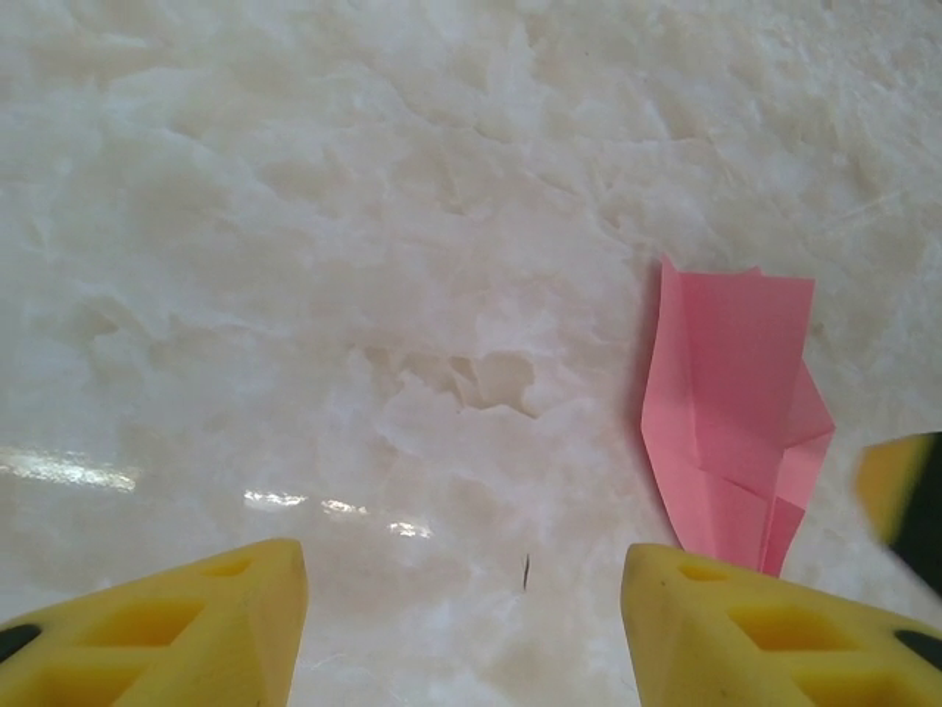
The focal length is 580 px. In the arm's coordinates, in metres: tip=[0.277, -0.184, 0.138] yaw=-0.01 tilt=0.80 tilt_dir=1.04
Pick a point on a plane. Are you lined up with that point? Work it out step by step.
Plane: pixel (736, 398)
Going straight down, the gripper lands at: (299, 522)
Error right in the picture ≈ 0.194 m
Error up in the picture ≈ 0.055 m
Picture right, in the arm's axes = (cos(yaw), sin(yaw)) = (cos(-0.01), sin(-0.01)) = (1.000, -0.010)
Picture up, in the arm's axes = (-sin(yaw), cos(yaw)) = (0.010, 1.000)
Move = error right * picture right + error up * picture up = 0.194 * (1.000, -0.010) + 0.055 * (0.010, 1.000) = (0.195, 0.053) m
New position = tip + move = (0.277, -0.184) + (0.195, 0.053) = (0.472, -0.131) m
Distance to move = sqrt(0.195^2 + 0.053^2) = 0.202 m
Lined up (within 0.02 m)? 0.202 >= 0.02, so no
